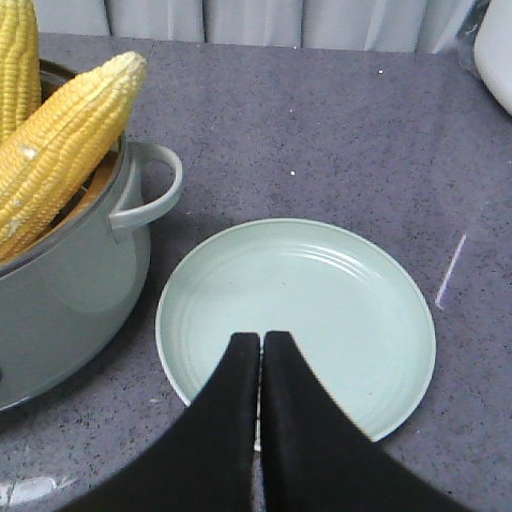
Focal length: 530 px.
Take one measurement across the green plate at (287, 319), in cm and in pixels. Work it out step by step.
Physical size ≈ 19.7 cm
Edge pixels: (161, 295), (435, 348)
Size in pixels = √((435 - 161)² + (348 - 295)²) = 279 px
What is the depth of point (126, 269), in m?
0.348
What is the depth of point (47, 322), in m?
0.298
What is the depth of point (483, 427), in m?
0.365
